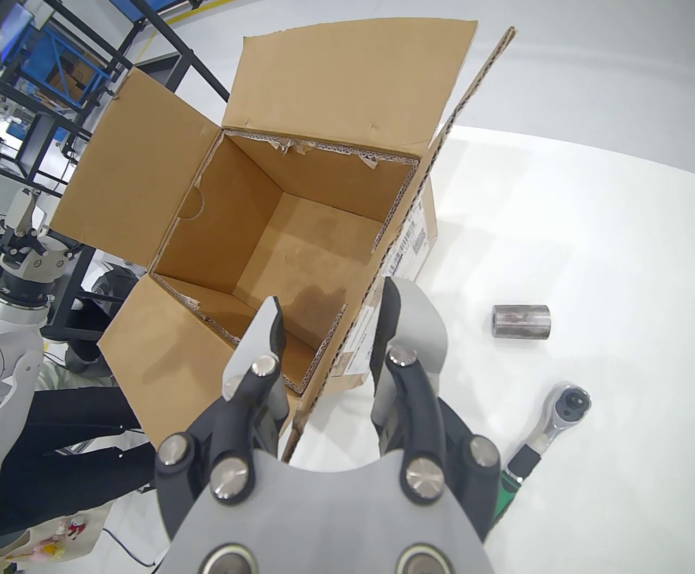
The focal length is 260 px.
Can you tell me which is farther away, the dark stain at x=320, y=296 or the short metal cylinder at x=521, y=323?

dark stain

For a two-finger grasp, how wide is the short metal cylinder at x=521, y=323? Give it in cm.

3.6

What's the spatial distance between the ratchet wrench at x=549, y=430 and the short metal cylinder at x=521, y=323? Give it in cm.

11.9

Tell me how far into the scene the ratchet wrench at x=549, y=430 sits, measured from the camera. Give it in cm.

26.8

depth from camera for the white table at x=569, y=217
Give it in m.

0.297

